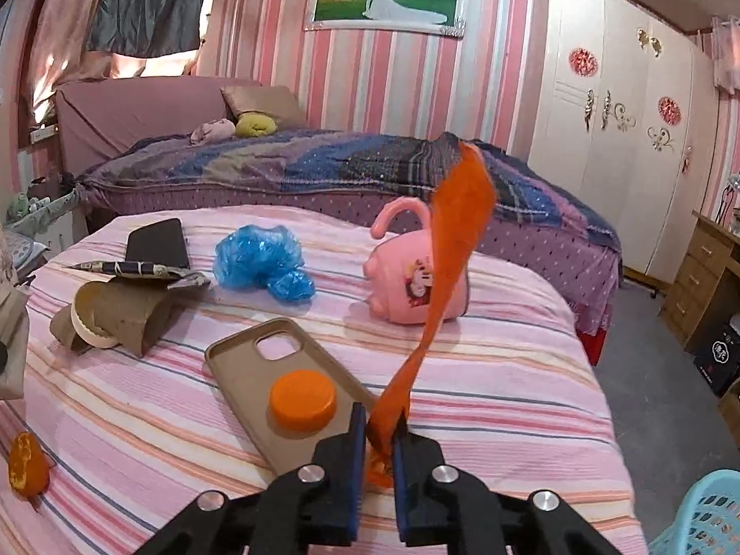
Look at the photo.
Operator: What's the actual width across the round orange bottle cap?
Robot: 41 mm
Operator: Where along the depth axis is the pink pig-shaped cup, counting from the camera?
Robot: 239 mm
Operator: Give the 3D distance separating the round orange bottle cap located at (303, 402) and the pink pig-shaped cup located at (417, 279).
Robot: 121 mm
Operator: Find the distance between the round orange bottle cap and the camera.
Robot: 180 mm
